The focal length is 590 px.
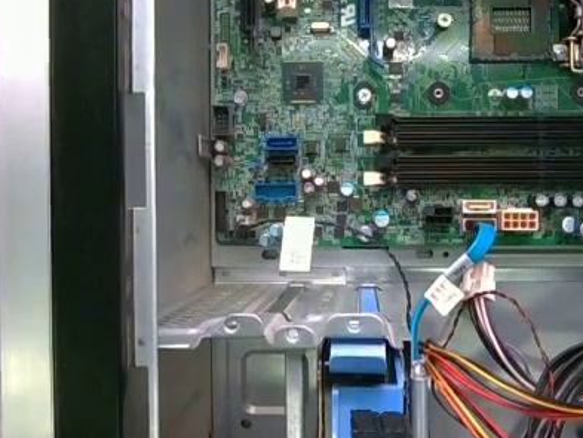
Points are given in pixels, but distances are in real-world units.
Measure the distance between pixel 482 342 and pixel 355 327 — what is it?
14.7 centimetres

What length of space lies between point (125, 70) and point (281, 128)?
0.153 m

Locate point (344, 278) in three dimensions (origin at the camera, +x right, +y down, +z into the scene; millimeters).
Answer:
(30, 32, 321)

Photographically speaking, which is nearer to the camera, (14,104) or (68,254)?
(68,254)

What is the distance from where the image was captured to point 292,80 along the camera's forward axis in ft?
1.015

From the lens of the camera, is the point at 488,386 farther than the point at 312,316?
Yes

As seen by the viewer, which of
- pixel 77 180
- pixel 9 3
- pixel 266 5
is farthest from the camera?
pixel 9 3

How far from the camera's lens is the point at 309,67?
0.309 m

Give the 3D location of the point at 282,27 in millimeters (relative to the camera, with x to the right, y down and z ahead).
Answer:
(-4, -101, 310)

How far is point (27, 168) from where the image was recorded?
350 mm

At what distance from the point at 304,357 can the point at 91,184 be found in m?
0.078

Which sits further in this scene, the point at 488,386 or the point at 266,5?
the point at 266,5

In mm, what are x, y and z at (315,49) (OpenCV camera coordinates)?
(13, -89, 309)

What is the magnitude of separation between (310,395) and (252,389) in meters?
0.161

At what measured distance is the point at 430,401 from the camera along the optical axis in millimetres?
320

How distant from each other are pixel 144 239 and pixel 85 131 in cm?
3.3

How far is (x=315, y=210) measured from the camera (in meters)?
0.310

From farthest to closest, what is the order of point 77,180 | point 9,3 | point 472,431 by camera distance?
1. point 9,3
2. point 472,431
3. point 77,180

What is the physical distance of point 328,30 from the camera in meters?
0.306

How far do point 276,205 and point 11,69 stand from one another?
0.177 meters

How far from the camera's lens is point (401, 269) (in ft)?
1.037

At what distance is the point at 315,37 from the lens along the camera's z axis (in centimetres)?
30.9

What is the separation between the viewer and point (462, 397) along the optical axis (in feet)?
0.845
